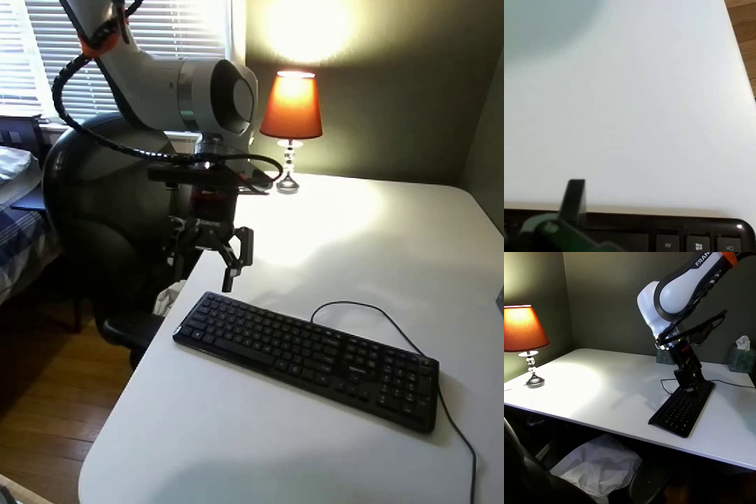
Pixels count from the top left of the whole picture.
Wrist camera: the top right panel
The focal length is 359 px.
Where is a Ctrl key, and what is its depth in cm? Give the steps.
Location: (728, 248)
Opposite edges: (716, 248), (741, 248)
Size in pixels = 741 - 716 = 25 px
True size: about 1.9 cm
Distance = focal length * true size / size in pixels = 359 * 1.9 / 25 = 27.3 cm
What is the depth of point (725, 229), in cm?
28.5
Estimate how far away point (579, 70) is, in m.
0.344
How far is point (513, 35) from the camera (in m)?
0.357
